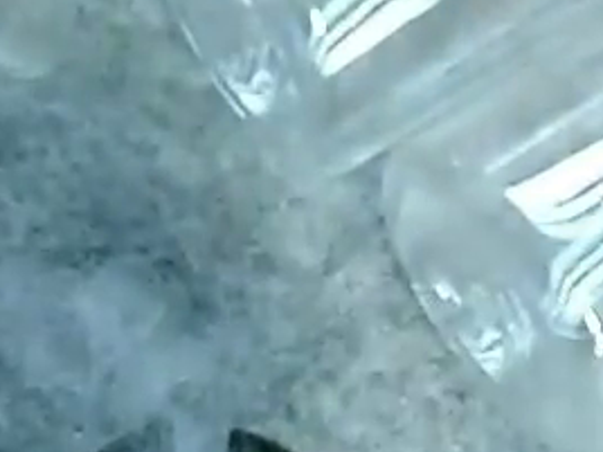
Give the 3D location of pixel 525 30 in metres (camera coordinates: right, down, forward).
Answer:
(0.031, -0.027, 0.141)

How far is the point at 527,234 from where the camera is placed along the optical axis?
0.455ft

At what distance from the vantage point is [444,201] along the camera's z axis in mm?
137

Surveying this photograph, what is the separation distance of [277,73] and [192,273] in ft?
0.094

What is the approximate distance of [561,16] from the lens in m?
0.143

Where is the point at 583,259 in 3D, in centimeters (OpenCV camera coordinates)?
(3.9, 0.5, 14.0)

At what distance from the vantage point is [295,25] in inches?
5.32

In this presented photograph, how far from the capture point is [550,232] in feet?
0.457

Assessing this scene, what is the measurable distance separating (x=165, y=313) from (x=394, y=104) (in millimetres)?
41

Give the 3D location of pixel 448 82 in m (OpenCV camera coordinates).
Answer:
(0.020, -0.019, 0.139)

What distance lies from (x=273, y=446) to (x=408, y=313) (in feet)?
0.088

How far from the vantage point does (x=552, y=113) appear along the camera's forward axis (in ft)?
0.463

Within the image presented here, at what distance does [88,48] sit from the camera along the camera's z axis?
0.129 metres

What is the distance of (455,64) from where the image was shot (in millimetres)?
139

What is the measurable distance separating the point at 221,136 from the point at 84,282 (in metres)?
0.026

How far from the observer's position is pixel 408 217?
0.136 metres

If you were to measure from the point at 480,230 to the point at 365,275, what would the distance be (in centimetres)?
1.7
